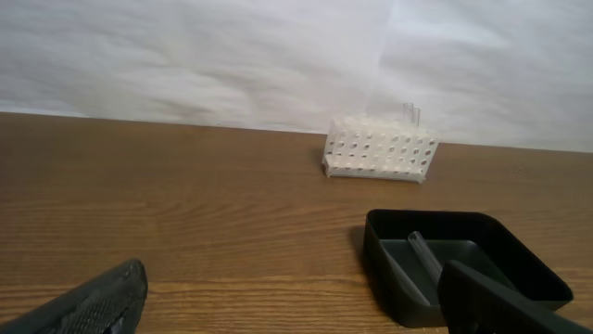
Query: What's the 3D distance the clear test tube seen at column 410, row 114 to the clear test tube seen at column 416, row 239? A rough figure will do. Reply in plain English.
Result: Between the clear test tube seen at column 410, row 114 and the clear test tube seen at column 416, row 239, the distance is 15 in.
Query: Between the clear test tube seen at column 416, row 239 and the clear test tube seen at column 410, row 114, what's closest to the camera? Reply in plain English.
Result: Looking at the clear test tube seen at column 416, row 239 and the clear test tube seen at column 410, row 114, the camera sits closer to the clear test tube seen at column 416, row 239.
